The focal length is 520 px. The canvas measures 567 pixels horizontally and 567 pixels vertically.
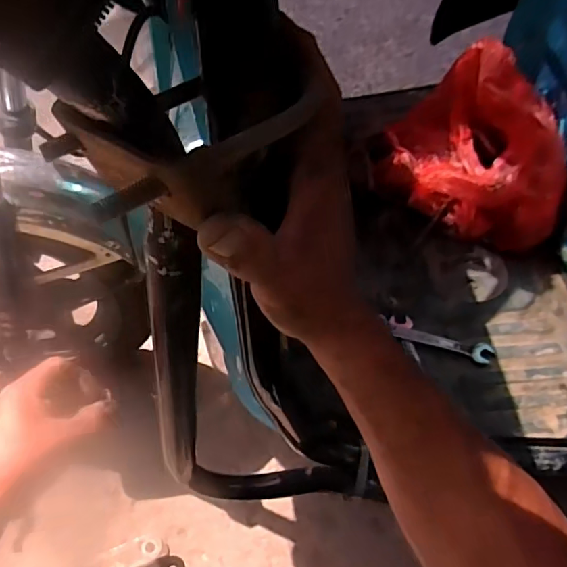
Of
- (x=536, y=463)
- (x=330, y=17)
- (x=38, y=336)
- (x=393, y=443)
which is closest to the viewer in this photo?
(x=393, y=443)

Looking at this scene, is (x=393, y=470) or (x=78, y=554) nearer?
(x=393, y=470)

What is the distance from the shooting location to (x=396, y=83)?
1546 mm

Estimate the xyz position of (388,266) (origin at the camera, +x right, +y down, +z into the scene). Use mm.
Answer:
(142, -18, 753)

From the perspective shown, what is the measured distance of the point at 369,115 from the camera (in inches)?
37.34

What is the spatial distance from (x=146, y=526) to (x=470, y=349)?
565 mm

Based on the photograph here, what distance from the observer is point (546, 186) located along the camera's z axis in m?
0.731

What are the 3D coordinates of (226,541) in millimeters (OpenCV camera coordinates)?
(-92, 417, 787)

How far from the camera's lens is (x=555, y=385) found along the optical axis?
0.645 m

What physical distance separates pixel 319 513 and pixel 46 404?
57.3 cm

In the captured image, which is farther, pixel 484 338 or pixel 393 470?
pixel 484 338

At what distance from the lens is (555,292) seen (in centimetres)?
73.7

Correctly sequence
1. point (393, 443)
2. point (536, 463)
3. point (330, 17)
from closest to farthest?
point (393, 443)
point (536, 463)
point (330, 17)

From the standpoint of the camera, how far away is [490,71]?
0.724 meters

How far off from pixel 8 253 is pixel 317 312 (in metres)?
0.496

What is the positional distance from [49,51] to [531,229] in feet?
2.260

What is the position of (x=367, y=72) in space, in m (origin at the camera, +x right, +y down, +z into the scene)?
(0.226, -0.581, 1.592)

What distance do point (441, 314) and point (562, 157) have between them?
23.7 centimetres

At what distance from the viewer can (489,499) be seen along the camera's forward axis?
293mm

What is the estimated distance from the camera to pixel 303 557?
773 mm

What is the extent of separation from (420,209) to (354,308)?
1.770 feet

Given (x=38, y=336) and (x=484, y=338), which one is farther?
(x=38, y=336)

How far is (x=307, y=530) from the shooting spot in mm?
796
